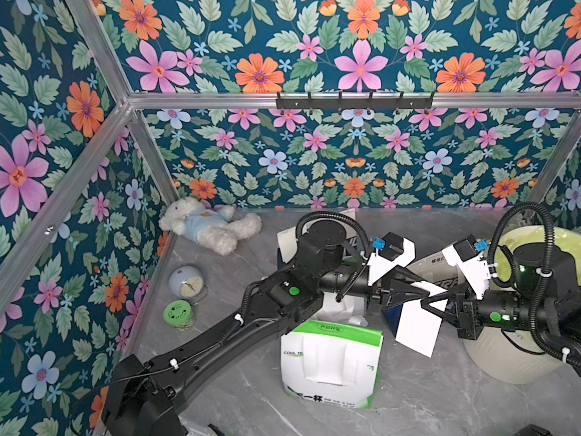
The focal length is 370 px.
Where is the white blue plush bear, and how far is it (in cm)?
(211, 227), 106.8 cm
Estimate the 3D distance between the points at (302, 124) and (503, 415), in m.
0.885
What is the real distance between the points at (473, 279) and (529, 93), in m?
0.671
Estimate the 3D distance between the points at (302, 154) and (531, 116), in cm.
64.6
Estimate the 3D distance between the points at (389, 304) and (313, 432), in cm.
40.2
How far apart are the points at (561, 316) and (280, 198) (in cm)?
92.6
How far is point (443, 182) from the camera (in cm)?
118.4
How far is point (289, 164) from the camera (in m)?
1.131
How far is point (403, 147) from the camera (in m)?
1.085
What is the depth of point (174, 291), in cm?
96.0
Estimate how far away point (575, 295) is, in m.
0.473
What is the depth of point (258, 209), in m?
1.257
